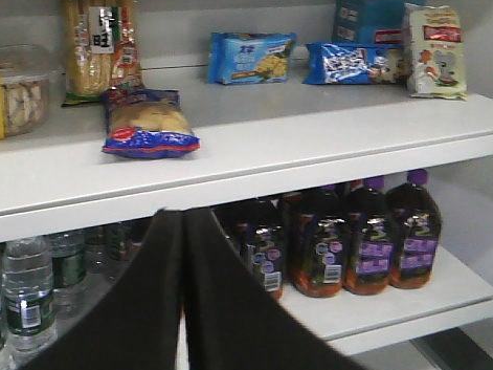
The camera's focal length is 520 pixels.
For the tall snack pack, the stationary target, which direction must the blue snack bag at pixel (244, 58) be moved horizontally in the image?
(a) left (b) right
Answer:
b
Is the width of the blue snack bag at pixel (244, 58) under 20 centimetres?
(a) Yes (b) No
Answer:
a
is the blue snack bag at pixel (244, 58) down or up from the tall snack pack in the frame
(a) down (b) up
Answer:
b
